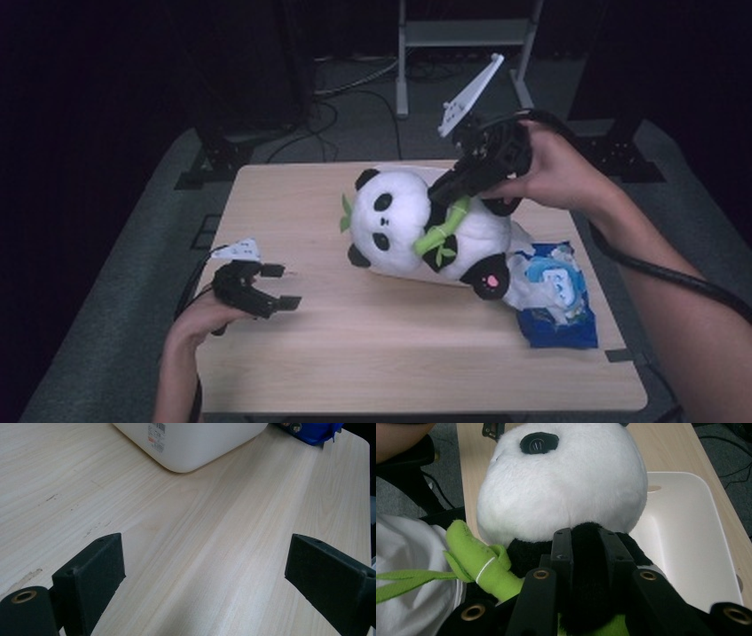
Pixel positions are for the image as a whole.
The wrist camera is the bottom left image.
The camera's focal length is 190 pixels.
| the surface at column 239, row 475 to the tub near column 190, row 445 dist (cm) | 10.2 |
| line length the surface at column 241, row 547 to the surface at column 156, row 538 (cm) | 9.5 |
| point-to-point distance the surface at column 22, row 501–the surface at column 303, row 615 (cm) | 30.0 |
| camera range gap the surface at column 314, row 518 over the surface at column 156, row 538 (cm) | 7.0 |
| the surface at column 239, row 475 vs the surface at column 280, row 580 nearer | surface at column 280, row 580 |
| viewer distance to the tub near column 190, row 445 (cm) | 21.3 |
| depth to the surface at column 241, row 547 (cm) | 21.5 |
